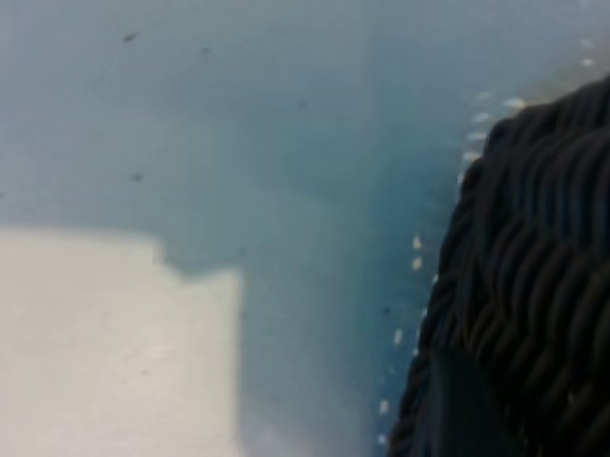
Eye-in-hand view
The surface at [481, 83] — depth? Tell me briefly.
Around 14.9 centimeters.
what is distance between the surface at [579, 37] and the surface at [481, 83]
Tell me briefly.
That's roughly 4.0 centimeters.
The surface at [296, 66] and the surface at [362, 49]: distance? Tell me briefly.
That's roughly 1.9 centimeters.
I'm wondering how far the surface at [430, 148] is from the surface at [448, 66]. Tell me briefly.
Looks like 2.4 centimeters.
